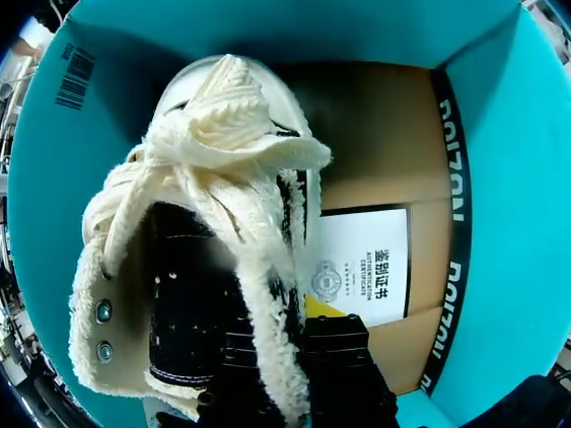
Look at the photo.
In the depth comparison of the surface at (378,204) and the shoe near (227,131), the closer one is the shoe near (227,131).
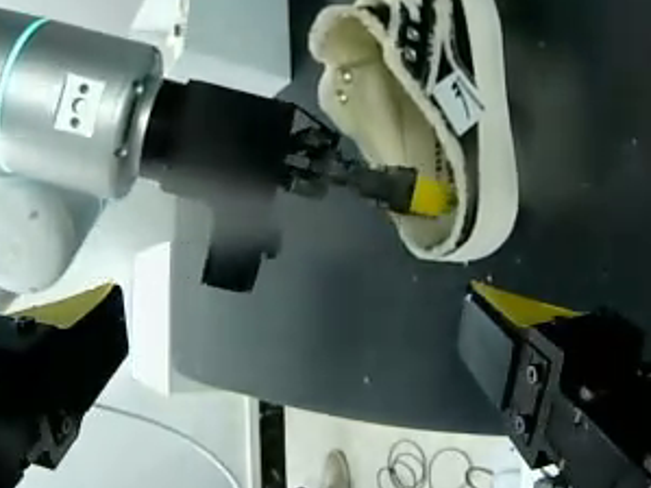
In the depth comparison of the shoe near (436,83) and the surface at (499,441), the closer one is the shoe near (436,83).
